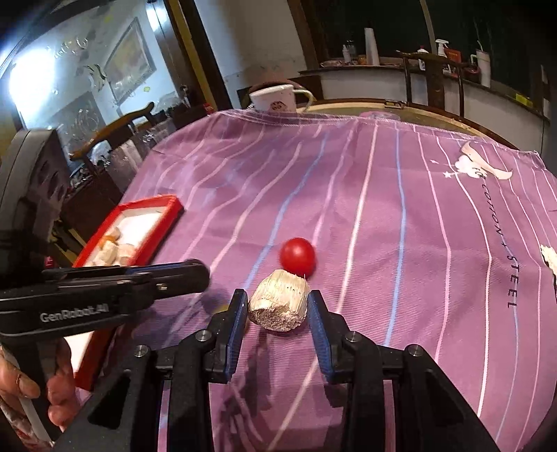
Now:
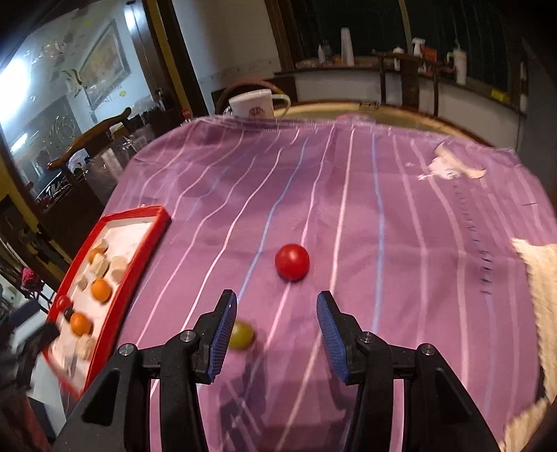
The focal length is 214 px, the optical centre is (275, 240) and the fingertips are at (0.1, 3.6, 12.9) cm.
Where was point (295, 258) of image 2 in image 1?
[299, 253]
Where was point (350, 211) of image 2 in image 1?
[369, 207]
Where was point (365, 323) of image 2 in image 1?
[378, 330]
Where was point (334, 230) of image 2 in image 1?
[351, 225]
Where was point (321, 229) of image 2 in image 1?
[336, 224]
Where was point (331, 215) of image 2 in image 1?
[348, 210]
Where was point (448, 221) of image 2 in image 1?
[476, 222]
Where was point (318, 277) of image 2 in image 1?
[329, 275]
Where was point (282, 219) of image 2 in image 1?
[296, 213]
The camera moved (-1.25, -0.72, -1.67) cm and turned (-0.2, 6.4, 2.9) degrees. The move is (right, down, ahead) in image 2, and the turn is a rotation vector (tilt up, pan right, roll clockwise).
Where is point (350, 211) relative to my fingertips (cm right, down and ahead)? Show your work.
Match in image 1: (369, 207)
Lens distortion: too large to triangulate
Depth by eye ≈ 21.8 cm
Right of the camera ≈ 8.0 cm
Down from the camera ≈ -3.0 cm
From the fingertips = (right, down, depth) - fingertips = (8.0, -3.0, 21.8) - (0.1, 3.6, 12.9) = (7.9, -6.6, 8.9) cm
Between the fingers? no
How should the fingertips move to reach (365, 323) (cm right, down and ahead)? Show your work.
Match in image 1: (378, 330)
Lens distortion: too large to triangulate
Depth by eye ≈ 15.3 cm
Right of the camera ≈ 7.2 cm
Down from the camera ≈ 6.7 cm
From the fingertips = (right, down, depth) - fingertips = (7.2, 6.7, 15.3) - (0.1, 3.6, 12.9) = (7.1, 3.1, 2.4) cm
Between the fingers? no
